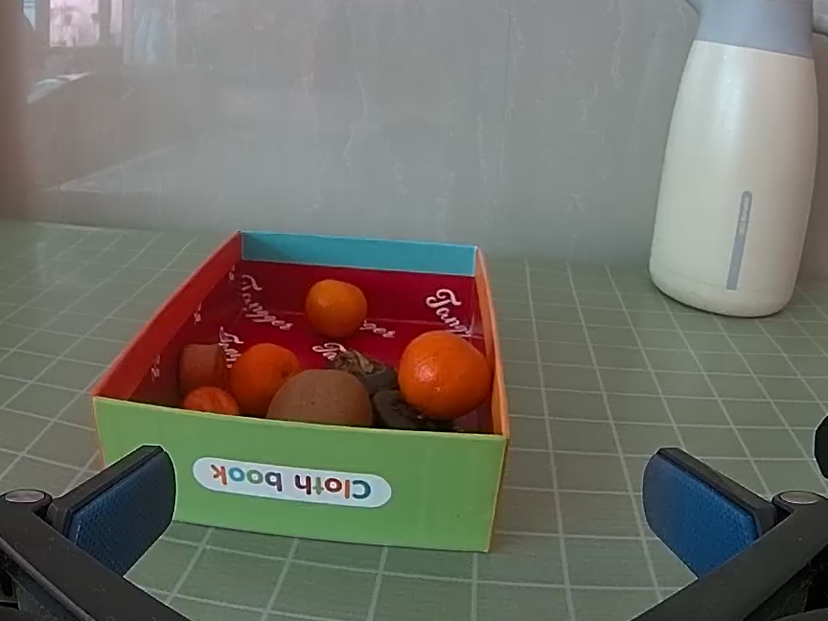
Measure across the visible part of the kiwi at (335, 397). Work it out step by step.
Physical size: about 4.1 cm
Edge pixels: (276, 393), (369, 400)
Size in the image = sqrt((369 - 276)^2 + (400 - 393)^2) = 93 px
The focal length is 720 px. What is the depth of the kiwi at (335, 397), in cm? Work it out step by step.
Depth = focal length * physical size / size in the image = 720 * 4.1 / 93 = 31.7 cm
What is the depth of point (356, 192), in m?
0.669
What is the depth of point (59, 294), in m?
0.501
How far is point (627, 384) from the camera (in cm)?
42.1
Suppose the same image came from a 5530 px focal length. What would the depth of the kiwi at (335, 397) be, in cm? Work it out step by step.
Depth = focal length * physical size / size in the image = 5530 * 4.1 / 93 = 243.8 cm
